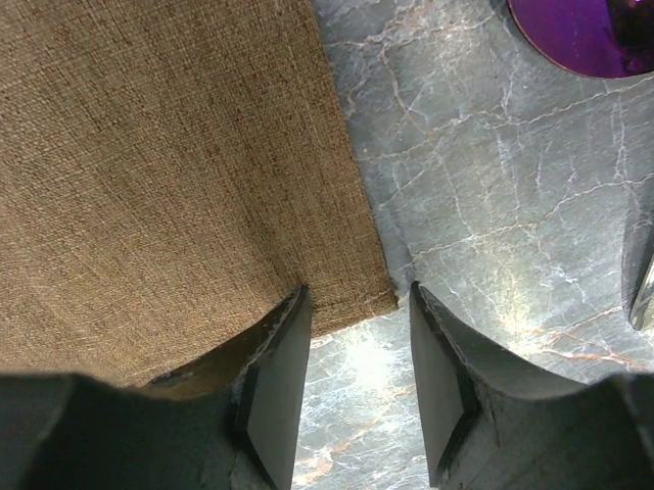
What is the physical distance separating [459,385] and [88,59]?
4.42 inches

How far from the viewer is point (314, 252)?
0.14m

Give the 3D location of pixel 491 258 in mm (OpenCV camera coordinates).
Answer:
(55, 5, 144)

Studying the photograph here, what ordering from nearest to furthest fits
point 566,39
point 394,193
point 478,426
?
point 478,426, point 566,39, point 394,193

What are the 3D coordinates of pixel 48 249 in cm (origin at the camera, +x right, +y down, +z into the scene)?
(-8.5, 0.1, 14.2)

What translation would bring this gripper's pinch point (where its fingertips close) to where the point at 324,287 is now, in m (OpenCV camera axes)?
(-0.012, -0.003, 0.001)

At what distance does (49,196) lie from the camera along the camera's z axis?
0.434 ft

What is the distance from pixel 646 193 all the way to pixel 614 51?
5.1 centimetres

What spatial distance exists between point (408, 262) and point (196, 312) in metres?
0.07

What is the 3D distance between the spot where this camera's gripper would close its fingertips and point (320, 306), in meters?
0.01

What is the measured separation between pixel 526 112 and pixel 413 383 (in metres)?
0.12

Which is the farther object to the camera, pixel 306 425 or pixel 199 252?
pixel 306 425

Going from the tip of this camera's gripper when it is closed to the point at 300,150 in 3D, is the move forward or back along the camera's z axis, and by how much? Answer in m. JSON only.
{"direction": "back", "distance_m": 0.025}

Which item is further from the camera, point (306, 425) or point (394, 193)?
point (306, 425)

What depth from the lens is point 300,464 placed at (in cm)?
21.3

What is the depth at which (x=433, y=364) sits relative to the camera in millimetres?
95

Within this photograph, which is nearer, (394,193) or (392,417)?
(394,193)

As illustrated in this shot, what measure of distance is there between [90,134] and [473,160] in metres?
0.10

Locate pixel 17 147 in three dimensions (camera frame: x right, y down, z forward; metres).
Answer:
(-0.082, -0.026, 0.124)

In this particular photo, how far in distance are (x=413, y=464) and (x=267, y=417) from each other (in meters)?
0.16

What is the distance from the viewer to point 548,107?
0.380 ft

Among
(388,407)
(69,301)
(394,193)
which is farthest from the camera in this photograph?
(388,407)

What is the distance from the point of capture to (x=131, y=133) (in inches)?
4.79

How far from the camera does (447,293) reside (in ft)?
0.50

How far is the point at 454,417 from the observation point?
7.3 cm

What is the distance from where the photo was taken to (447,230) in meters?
0.14

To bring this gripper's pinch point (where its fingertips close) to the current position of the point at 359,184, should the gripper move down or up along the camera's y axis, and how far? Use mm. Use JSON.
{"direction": "up", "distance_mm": 35}
